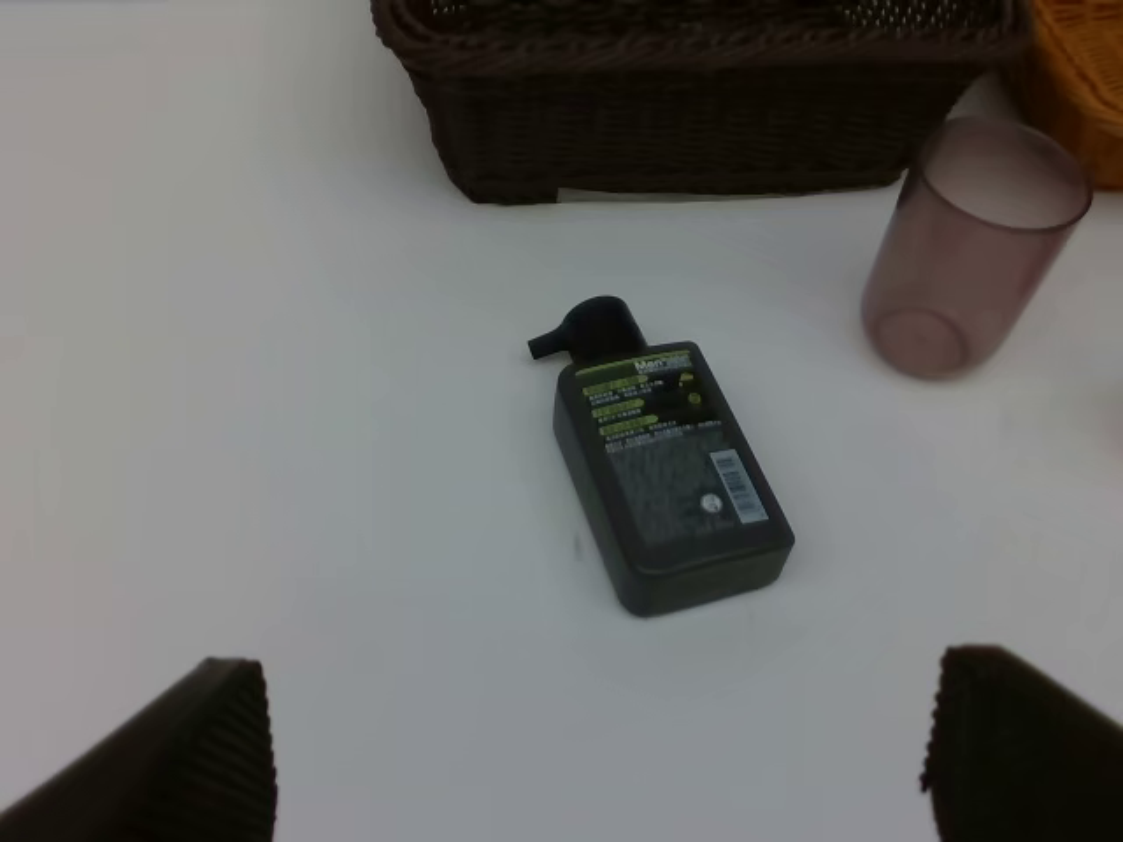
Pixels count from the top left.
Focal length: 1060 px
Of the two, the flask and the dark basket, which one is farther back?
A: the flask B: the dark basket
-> B
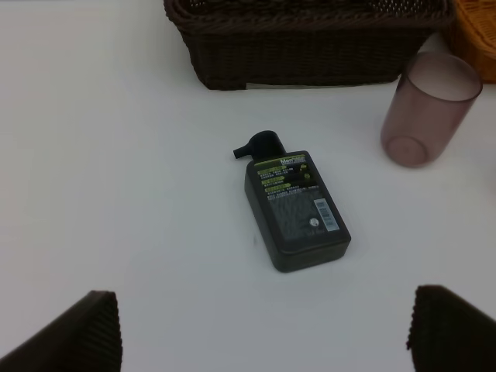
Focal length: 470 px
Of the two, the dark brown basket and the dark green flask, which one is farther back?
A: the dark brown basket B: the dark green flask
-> A
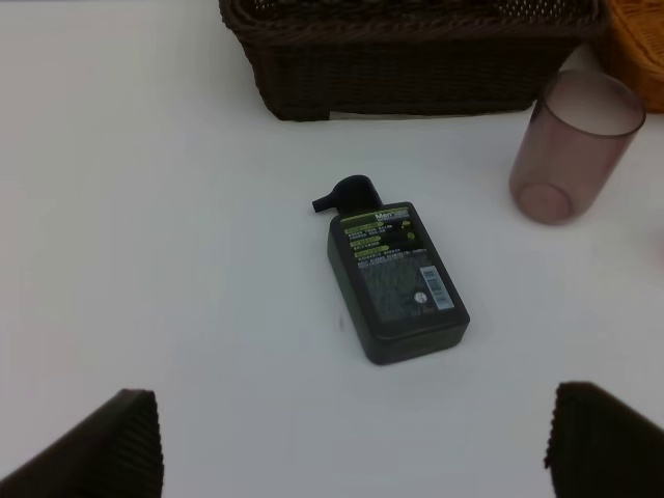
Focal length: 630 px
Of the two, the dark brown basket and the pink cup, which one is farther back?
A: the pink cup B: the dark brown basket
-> B
